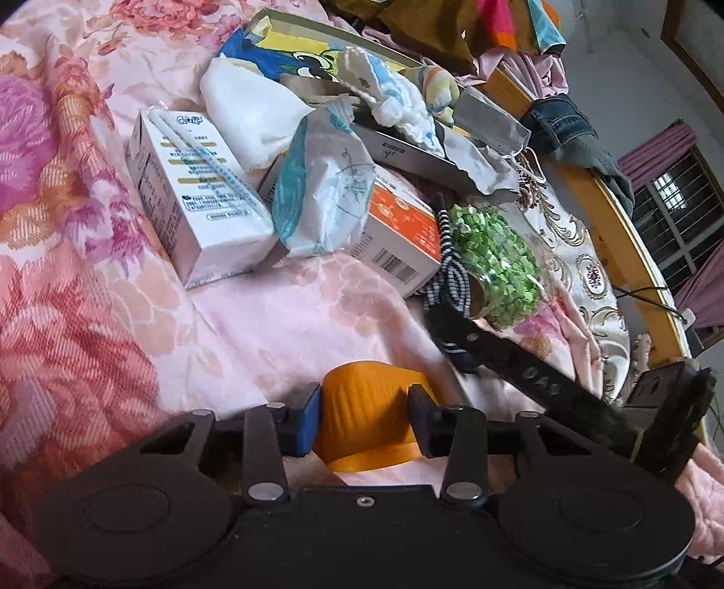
Q1. Can you tell how far the ribbed orange cup is from the camera, in mm? Format: JSON
A1. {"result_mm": 131}

Q2. What depth does the camera see the point at (108, 302) at, in mm? Format: JSON
A2. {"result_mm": 90}

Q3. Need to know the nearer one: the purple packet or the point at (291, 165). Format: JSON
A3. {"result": null}

Q4. Work out which of the point at (164, 155) and the point at (528, 240) is closer to the camera. Format: JSON
A4. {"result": "point at (164, 155)"}

